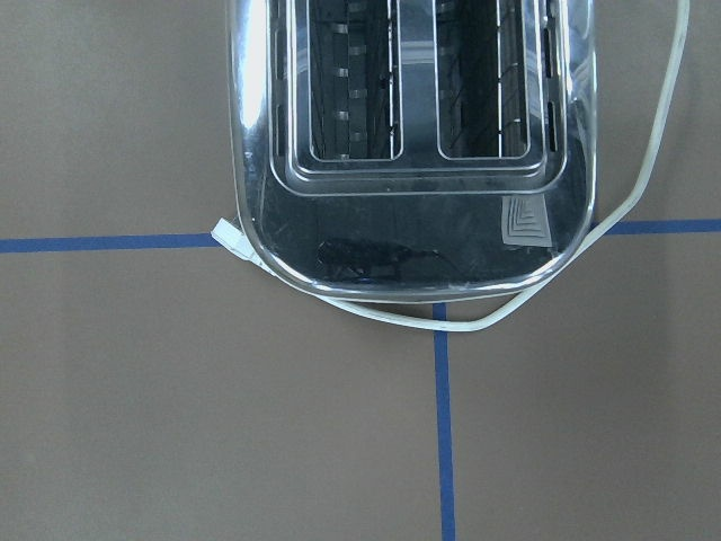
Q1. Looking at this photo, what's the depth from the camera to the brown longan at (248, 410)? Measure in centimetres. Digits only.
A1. no brown longan visible

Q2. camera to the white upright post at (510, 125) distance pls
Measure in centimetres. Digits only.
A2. white upright post not visible

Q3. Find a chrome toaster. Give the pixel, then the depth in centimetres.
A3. (417, 135), 21.9 cm

